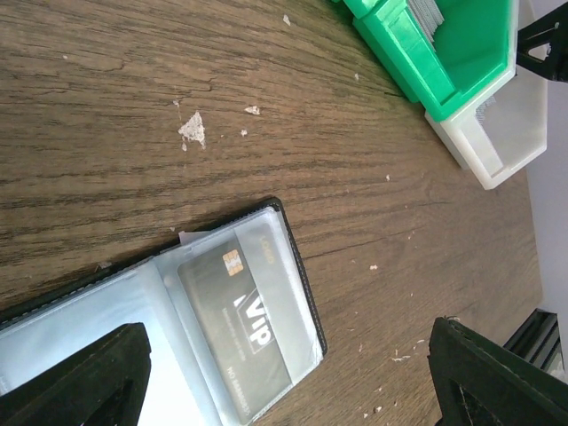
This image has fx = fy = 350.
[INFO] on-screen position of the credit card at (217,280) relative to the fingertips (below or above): above
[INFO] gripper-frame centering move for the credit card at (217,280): left by 1 in and down by 1 in
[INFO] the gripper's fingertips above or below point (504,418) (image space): above
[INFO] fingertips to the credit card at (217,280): 3 in
